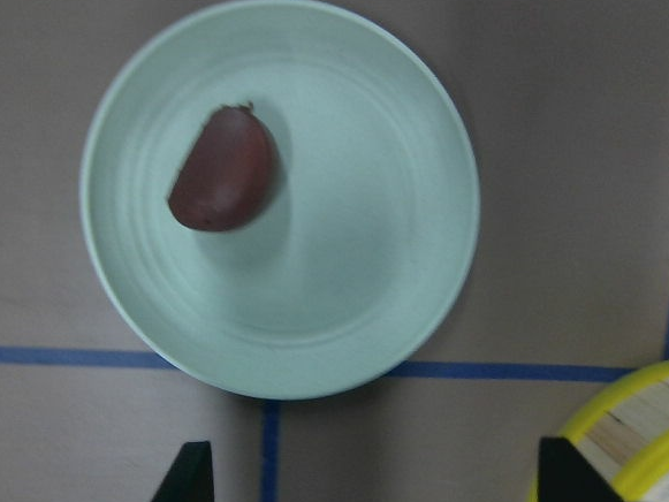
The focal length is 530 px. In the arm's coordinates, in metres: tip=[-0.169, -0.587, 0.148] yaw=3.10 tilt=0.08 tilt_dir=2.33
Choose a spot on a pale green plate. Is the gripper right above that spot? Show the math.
Pale green plate: pixel (299, 304)
Where the gripper would land: (338, 322)
Gap right in the picture: about -0.021 m
Gap up in the picture: about 0.011 m
Picture right, in the arm's axes = (cos(yaw), sin(yaw)) = (cos(3.10), sin(3.10)) = (-0.999, 0.042)
Picture up, in the arm's axes = (-sin(yaw), cos(yaw)) = (-0.042, -0.999)
Move = gap right * picture right + gap up * picture up = -0.021 * (-0.999, 0.042) + 0.011 * (-0.042, -0.999) = (0.021, -0.012) m
Target = tip + move = (-0.169, -0.587) + (0.021, -0.012) = (-0.148, -0.599) m
Length of the move = sqrt(0.021^2 + (-0.012)^2) = 0.024 m
Lined up (within 0.02 m)? 0.024 >= 0.02, so no
